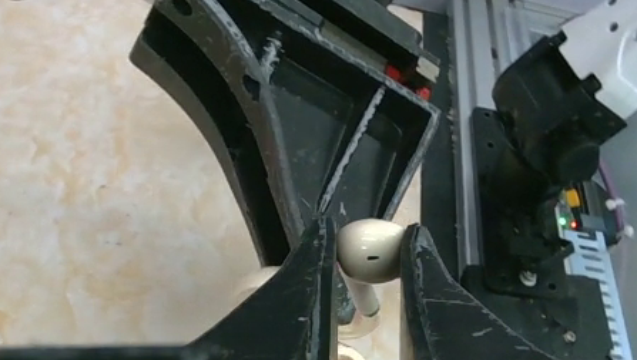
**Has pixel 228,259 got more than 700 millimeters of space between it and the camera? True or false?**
false

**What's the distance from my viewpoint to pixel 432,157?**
559 millimeters

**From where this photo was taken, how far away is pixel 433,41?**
671 millimeters

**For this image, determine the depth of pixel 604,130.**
414 millimeters

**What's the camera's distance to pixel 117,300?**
423 millimeters

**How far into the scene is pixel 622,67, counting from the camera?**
383 millimeters

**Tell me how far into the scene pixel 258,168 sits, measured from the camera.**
229 millimeters

